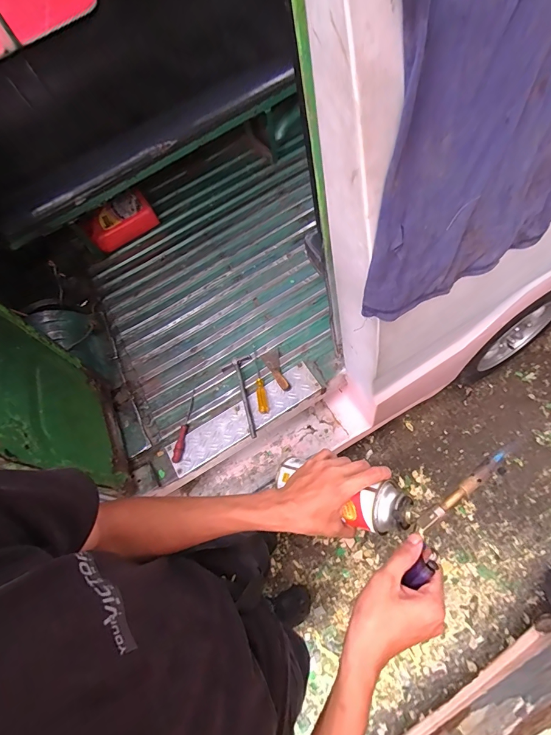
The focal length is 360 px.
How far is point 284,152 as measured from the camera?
1.473 m

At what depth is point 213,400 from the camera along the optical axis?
41.91 inches

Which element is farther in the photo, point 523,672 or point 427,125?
point 523,672

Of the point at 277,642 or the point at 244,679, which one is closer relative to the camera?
the point at 244,679

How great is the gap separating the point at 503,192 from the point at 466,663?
1.312 metres

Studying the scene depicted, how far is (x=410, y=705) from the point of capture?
1065mm

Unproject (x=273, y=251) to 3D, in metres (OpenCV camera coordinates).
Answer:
(-0.005, -0.413, 1.286)

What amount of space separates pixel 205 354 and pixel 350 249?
693 mm

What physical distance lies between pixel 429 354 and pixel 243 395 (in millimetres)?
513

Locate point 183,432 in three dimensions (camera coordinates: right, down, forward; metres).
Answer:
(-0.261, 0.184, 1.027)

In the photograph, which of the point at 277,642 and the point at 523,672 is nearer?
the point at 277,642

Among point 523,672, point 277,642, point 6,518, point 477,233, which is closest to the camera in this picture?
point 6,518

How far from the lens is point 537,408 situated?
1.415m

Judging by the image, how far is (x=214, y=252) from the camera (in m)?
1.333

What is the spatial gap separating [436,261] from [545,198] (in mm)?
202

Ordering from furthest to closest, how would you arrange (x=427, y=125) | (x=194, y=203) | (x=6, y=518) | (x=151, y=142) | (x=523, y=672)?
(x=194, y=203)
(x=151, y=142)
(x=523, y=672)
(x=427, y=125)
(x=6, y=518)

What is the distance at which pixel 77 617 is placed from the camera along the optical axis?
0.238 metres

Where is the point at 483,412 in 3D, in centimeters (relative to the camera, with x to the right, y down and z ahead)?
(82.6, 18.0, 143.4)

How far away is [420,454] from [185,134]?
4.711ft

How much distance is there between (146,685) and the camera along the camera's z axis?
0.251 m

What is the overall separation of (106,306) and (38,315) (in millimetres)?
218

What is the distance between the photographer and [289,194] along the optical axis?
54.95 inches

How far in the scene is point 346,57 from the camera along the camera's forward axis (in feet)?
1.088
